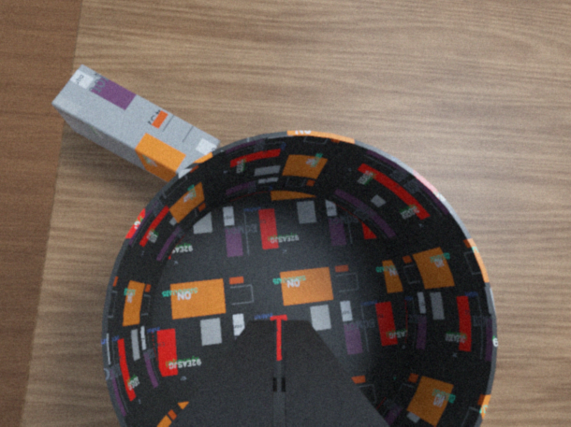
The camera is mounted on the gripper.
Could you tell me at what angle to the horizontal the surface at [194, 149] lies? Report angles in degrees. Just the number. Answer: 0
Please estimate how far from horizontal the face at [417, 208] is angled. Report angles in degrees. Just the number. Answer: 89
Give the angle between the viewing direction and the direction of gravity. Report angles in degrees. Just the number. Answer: 14
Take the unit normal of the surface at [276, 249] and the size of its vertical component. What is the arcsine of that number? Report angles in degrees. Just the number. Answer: 90
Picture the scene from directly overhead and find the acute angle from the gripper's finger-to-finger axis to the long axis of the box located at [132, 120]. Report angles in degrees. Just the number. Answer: 28
